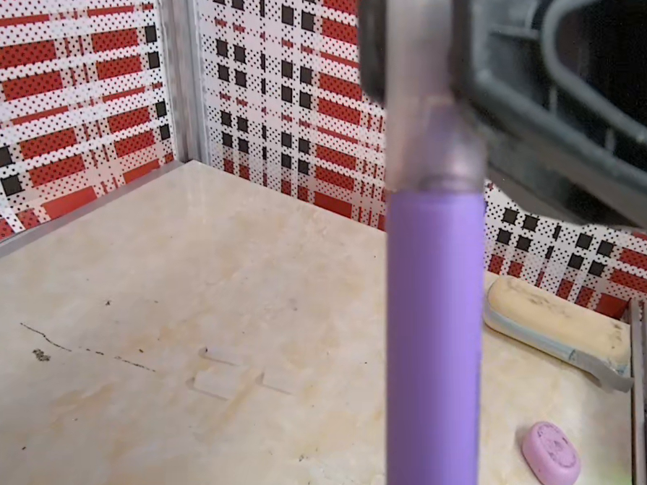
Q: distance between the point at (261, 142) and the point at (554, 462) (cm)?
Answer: Measured in 3D, the distance from the point at (261, 142) to the point at (554, 462) is 62.4 cm.
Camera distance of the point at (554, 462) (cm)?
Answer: The distance between the lens and the point at (554, 462) is 39.0 cm.
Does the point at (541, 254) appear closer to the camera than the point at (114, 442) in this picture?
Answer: no
